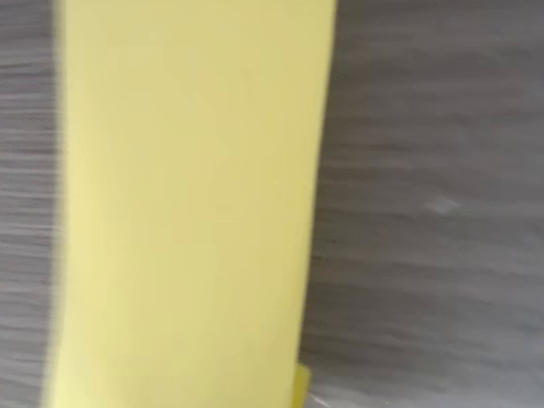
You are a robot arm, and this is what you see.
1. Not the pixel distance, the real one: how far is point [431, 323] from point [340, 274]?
Estimated: 2.4 centimetres.
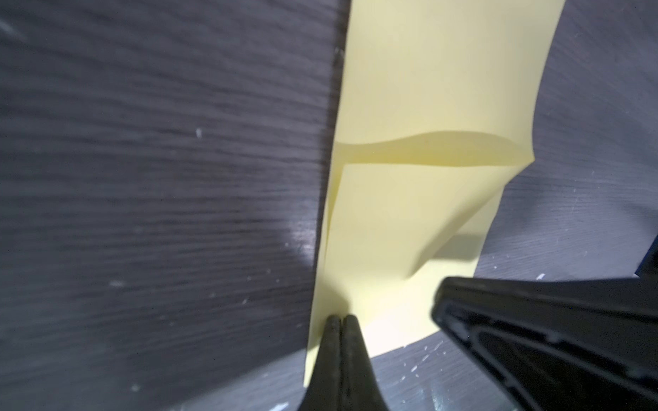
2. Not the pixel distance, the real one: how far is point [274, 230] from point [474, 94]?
Estimated: 8.2 centimetres.
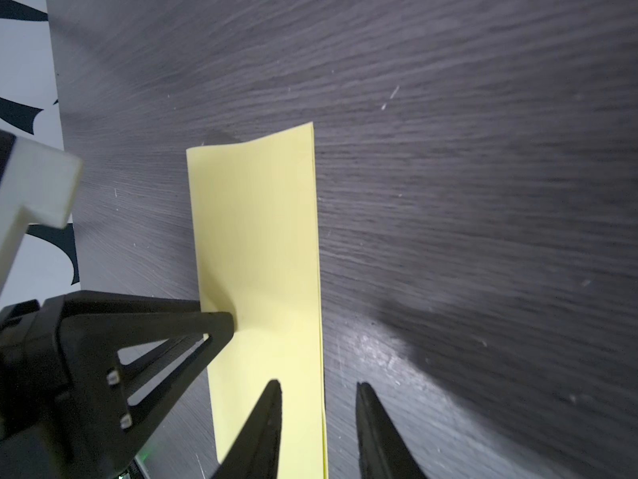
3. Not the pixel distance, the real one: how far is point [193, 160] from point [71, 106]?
Estimated: 36.7 centimetres.
